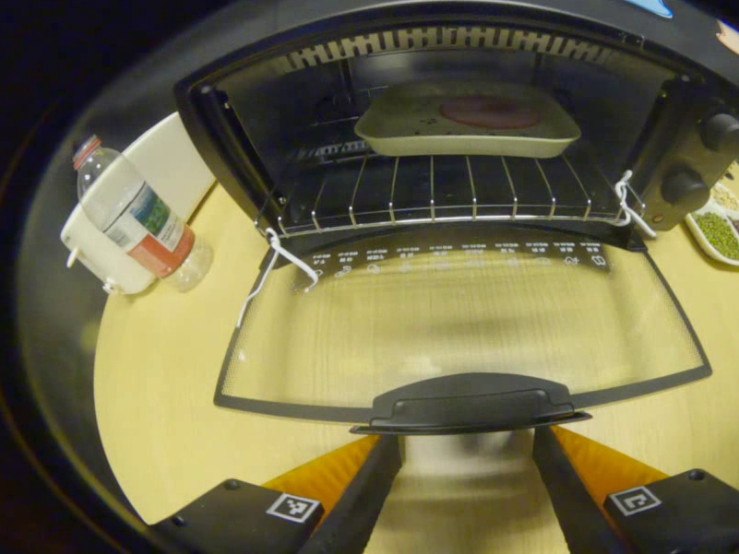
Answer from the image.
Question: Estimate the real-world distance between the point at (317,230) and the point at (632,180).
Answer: Somewhere around 0.221 m.

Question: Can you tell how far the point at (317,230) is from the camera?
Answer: I'd say 0.208 m.

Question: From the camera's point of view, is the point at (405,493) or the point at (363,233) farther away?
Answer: The point at (363,233) is the more distant one.

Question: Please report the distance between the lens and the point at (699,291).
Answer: Around 0.127 m.

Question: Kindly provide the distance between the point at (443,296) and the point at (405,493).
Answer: The distance is about 0.148 m.

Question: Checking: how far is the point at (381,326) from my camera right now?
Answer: 0.192 m, roughly.

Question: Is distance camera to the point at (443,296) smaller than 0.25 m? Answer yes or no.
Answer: yes

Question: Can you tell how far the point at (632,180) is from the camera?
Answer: Depth: 0.125 m.

